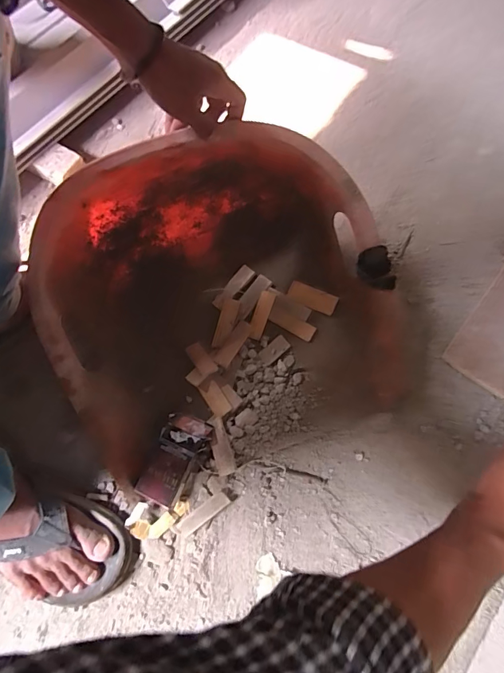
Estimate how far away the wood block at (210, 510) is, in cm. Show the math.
Endpoints: (178, 533), (232, 491)
Actual size ≈ 8.5 cm
Size in the image = sqrt((232 - 178)^2 + (533 - 491)^2) = 68 px
Focal length ≈ 390 px
Distance from the camera = focal length * actual size / size in the image = 390 * 8.5 / 68 = 48.8 cm
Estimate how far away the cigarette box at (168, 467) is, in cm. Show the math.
Endpoints: (195, 417), (153, 503)
Actual size ≈ 11.8 cm
Size in the image = sqrt((195 - 153)^2 + (503 - 417)^2) = 96 px
Distance from the camera = focal length * actual size / size in the image = 390 * 11.8 / 96 = 47.9 cm
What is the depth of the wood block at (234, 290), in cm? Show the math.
Endpoints: (250, 268), (217, 308)
Actual size ≈ 7.5 cm
Size in the image = sqrt((250 - 217)^2 + (308 - 268)^2) = 52 px
Distance from the camera = focal length * actual size / size in the image = 390 * 7.5 / 52 = 56.2 cm
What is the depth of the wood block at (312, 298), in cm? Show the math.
Endpoints: (288, 289), (335, 308)
Actual size ≈ 7.1 cm
Size in the image = sqrt((335 - 288)^2 + (308 - 289)^2) = 51 px
Distance from the camera = focal length * actual size / size in the image = 390 * 7.1 / 51 = 54.3 cm
